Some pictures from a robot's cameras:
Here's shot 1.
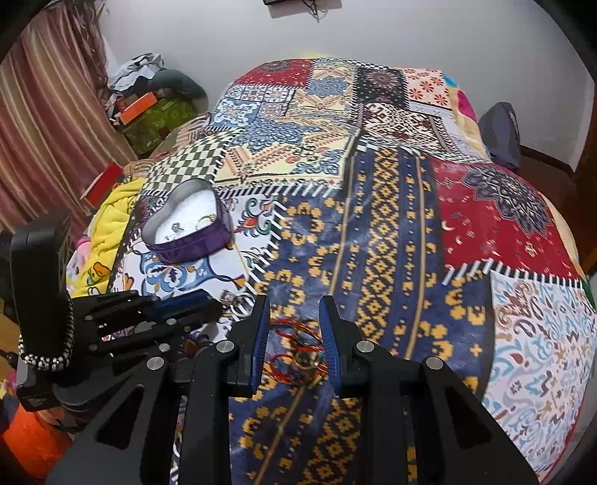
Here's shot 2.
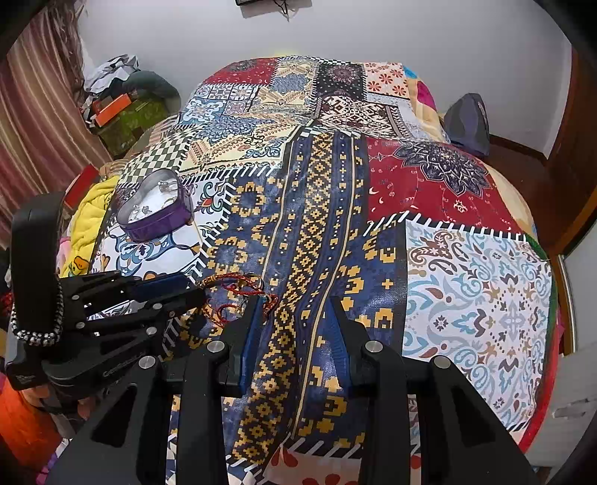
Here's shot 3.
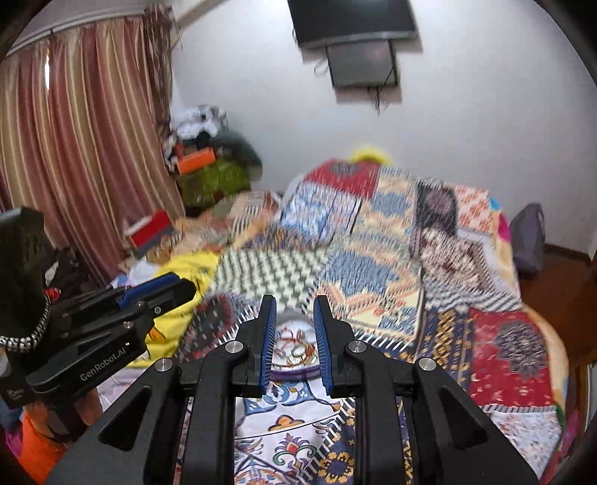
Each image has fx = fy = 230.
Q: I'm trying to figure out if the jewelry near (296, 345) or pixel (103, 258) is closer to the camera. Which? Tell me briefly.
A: Closer: the jewelry near (296, 345)
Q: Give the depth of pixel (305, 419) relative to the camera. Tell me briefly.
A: About 216 mm from the camera.
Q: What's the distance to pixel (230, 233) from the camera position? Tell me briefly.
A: Depth: 1027 mm.
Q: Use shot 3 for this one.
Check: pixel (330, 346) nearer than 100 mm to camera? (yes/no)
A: yes
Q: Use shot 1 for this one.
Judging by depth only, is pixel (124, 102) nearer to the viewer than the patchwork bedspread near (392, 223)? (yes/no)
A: no
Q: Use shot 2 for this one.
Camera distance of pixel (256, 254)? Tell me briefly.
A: That's 209 mm.
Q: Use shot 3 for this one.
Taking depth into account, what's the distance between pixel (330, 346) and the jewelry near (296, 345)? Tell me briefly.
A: That's roughly 226 mm.
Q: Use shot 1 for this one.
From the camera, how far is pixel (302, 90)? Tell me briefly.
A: Estimated at 545 mm.
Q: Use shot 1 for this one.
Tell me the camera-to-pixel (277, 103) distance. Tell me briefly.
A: It's 546 mm away.
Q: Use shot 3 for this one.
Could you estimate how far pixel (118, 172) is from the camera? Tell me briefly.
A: Looks like 1370 mm.
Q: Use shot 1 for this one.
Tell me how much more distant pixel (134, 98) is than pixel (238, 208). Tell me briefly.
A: 797 mm.
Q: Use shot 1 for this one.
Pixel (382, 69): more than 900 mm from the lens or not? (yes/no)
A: no
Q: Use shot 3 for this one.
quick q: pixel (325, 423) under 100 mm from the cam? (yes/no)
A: no
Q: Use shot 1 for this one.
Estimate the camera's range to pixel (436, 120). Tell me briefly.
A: The depth is 420 mm.
